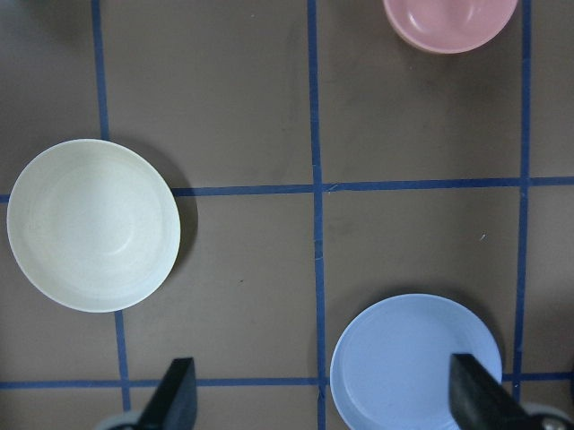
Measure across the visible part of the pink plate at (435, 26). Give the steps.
True span ≈ 10.9 cm
Edges: (394, 26), (503, 26)
Span in the image = 503 − 394 = 109 px
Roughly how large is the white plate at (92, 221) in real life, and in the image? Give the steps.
True span ≈ 19.9 cm
Edges: (7, 225), (179, 225)
Span in the image = 179 − 7 = 172 px
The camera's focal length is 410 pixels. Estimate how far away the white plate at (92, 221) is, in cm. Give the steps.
Depth = focal length × true span / span in the image = 410 × 19.9 / 172 = 47.4 cm
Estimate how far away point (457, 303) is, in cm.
48.4
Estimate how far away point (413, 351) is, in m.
0.505
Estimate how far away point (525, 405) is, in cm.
51.0
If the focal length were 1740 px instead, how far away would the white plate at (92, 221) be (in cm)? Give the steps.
Depth = focal length × true span / span in the image = 1740 × 19.9 / 172 = 201.3 cm
